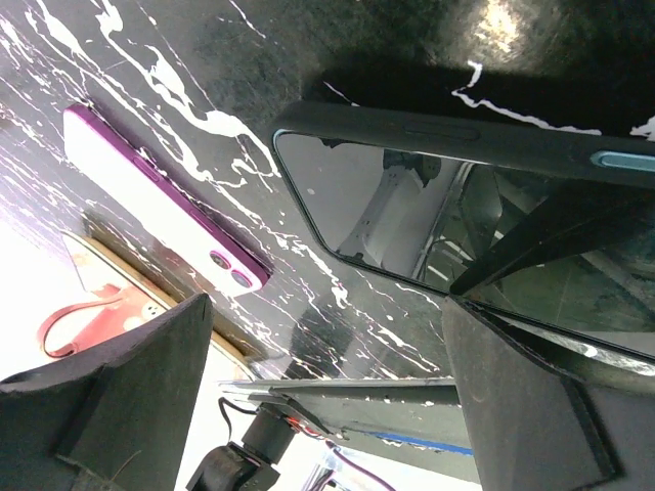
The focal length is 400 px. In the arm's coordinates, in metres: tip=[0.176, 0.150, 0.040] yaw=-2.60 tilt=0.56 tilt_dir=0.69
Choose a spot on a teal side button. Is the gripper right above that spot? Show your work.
Teal side button: pixel (626, 162)
Where the gripper would land: (355, 261)
Gap right in the image ≈ 0.057 m
Gap up in the image ≈ 0.083 m
Image right, in the arm's axes = (cos(yaw), sin(yaw)) = (cos(-2.60), sin(-2.60)) = (-0.857, -0.516)
Image up, in the arm's axes = (-sin(yaw), cos(yaw)) = (0.516, -0.857)
Move = gap right · image right + gap up · image up = 0.057 · (-0.857, -0.516) + 0.083 · (0.516, -0.857) = (-0.006, -0.101) m
Goal = tip + move = (0.176, 0.150) + (-0.006, -0.101) = (0.170, 0.049) m
Distance to move = √((-0.006)² + (-0.101)²) = 0.101 m
Lined up (within 0.02 m)? 0.101 ≥ 0.02, so no
